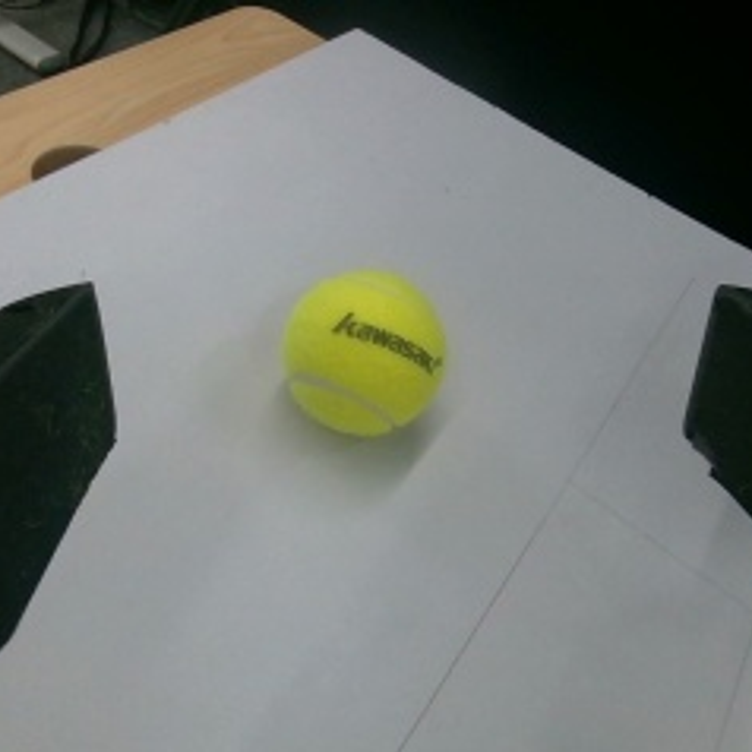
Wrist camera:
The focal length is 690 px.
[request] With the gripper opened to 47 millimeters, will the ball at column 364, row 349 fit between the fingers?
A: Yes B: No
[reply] B
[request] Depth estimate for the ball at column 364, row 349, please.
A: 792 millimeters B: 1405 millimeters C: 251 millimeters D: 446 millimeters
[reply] C
